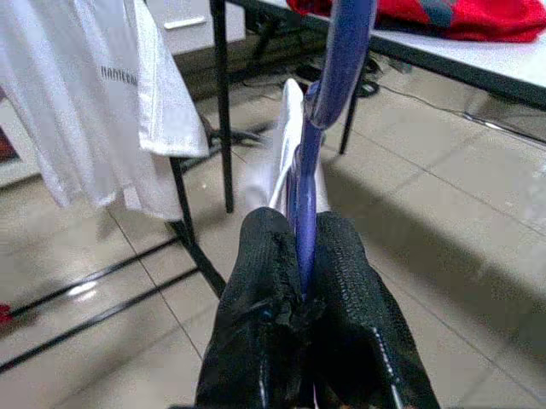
As for the spot at [306, 246] and the spot at [171, 242], the farther away is the spot at [171, 242].
As for the spot at [165, 202] and the spot at [166, 271], the farther away is the spot at [166, 271].
As for the spot at [162, 95] and the spot at [499, 362], the farther away is the spot at [499, 362].
The vector from the spot at [165, 202] to the spot at [306, 246] has a length of 73.7 cm.
Measured from the camera, the spot at [183, 255] is 102.2 cm away.
